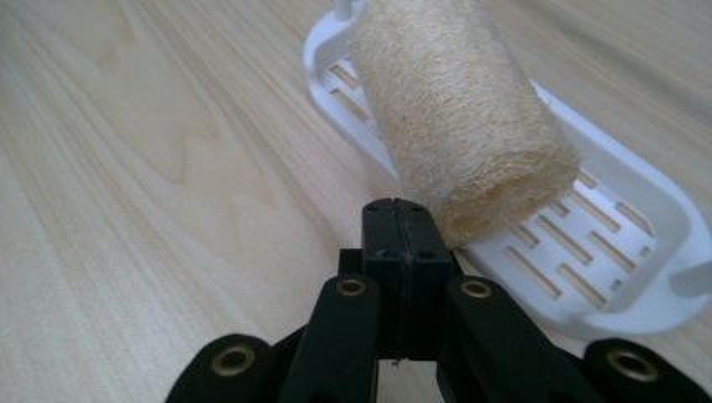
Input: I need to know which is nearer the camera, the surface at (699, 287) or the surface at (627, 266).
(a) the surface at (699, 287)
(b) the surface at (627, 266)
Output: a
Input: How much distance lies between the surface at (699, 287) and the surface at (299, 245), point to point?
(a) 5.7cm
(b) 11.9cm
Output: b
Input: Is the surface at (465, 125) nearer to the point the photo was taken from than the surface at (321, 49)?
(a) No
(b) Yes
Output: b
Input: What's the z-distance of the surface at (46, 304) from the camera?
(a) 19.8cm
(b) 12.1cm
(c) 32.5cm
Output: b
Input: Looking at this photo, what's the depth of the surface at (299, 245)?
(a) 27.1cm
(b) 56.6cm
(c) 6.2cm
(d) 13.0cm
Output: d
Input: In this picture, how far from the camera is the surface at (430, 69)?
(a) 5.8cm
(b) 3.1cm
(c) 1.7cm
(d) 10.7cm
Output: d
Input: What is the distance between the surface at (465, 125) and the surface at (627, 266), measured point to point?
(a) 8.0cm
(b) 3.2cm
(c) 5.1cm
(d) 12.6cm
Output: a
